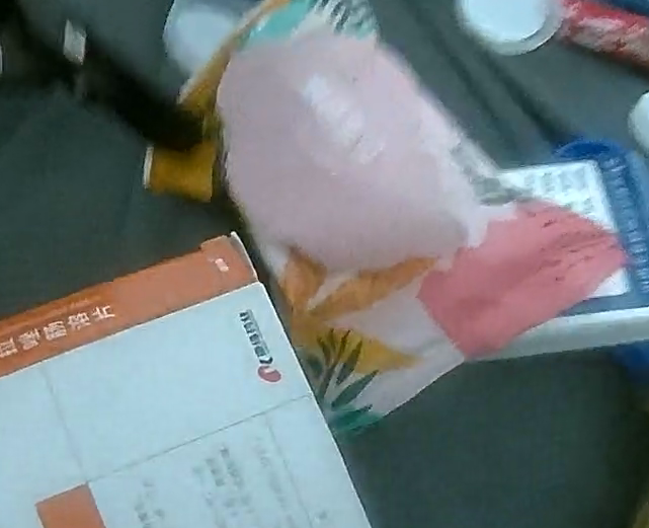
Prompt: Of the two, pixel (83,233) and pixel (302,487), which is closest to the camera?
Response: pixel (302,487)

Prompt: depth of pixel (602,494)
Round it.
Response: 22 centimeters

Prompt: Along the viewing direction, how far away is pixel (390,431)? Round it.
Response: 23 centimeters

